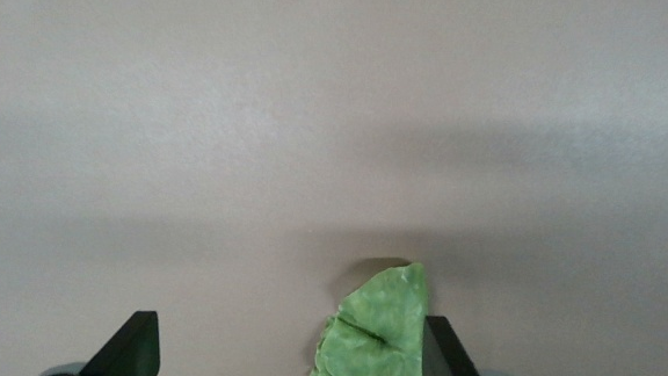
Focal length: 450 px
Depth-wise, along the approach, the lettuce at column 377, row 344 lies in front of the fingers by 0.145 meters.
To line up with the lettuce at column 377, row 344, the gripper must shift right.
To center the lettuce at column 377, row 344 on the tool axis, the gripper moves 0.050 meters to the right and 0.075 meters down.
